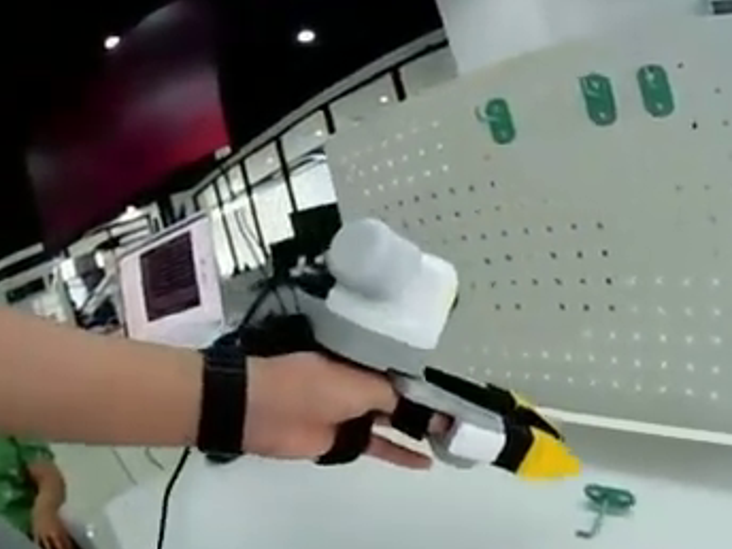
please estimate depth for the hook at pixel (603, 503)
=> 11.0 in.
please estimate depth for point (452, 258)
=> 19.5 in.
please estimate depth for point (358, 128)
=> 21.4 in.
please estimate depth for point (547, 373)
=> 17.1 in.
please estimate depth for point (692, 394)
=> 12.5 in.
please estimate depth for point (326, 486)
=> 16.8 in.
